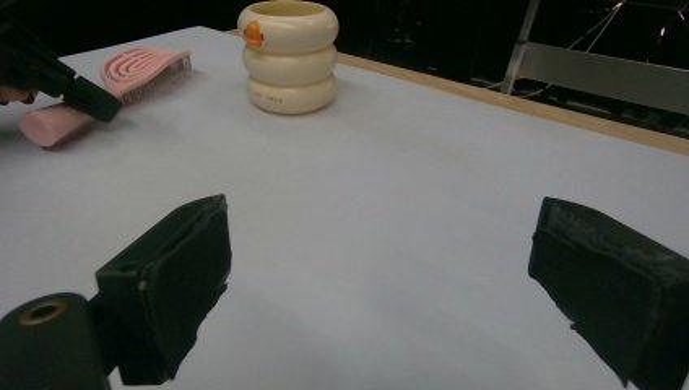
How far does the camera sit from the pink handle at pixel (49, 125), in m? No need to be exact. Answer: 0.30m
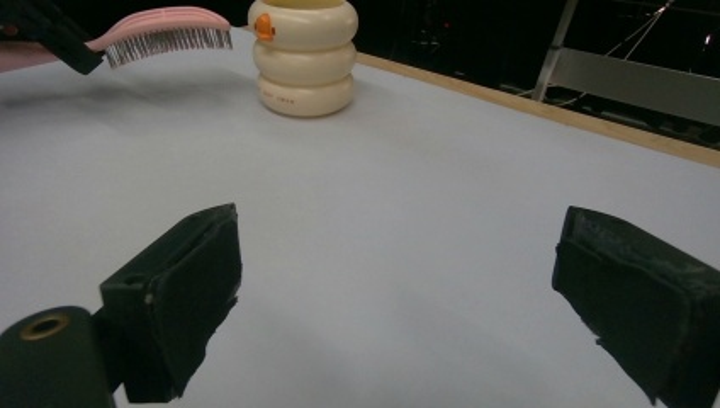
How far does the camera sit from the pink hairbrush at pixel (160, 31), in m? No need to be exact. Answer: 0.35m
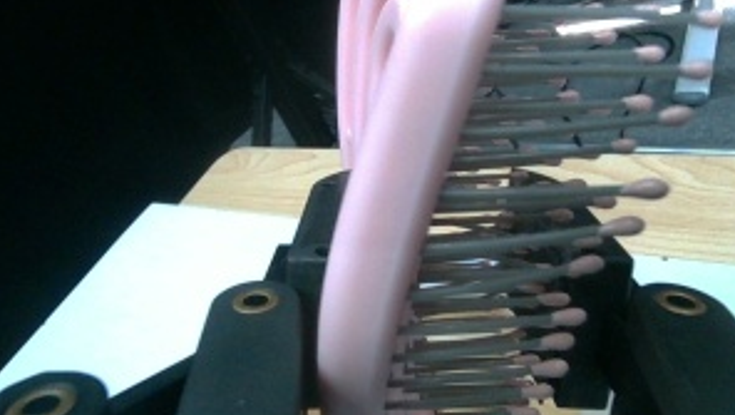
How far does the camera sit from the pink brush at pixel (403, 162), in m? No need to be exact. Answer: 0.06m
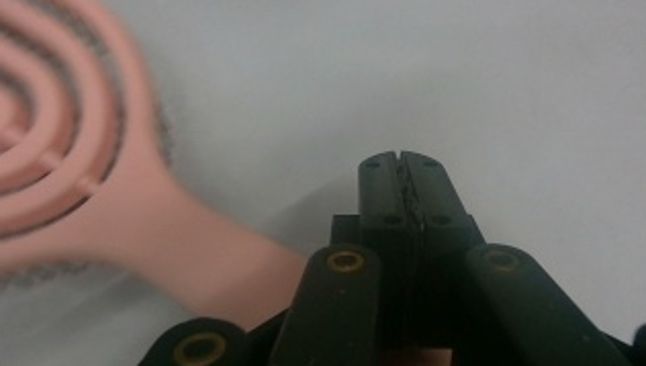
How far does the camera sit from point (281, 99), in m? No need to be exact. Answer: 0.14m
